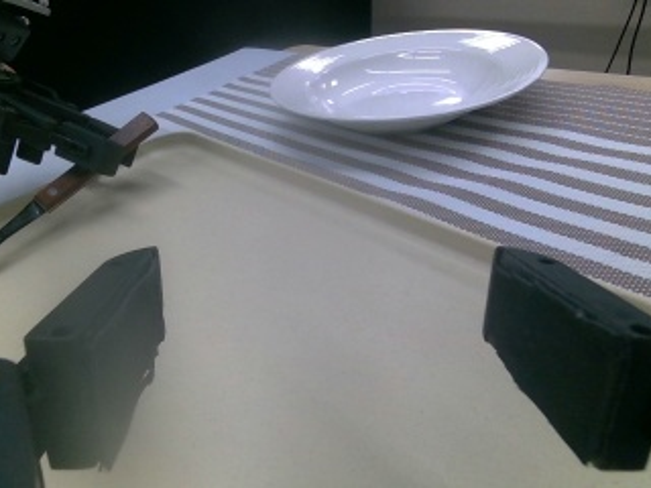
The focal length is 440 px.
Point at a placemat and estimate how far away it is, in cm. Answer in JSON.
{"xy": [570, 173], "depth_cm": 25.7}
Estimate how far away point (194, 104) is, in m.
0.47
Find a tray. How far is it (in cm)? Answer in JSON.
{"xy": [334, 383], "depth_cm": 16.9}
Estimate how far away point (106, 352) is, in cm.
6.7
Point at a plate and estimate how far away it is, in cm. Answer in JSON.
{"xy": [387, 84], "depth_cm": 40.2}
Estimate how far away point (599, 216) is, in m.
0.22
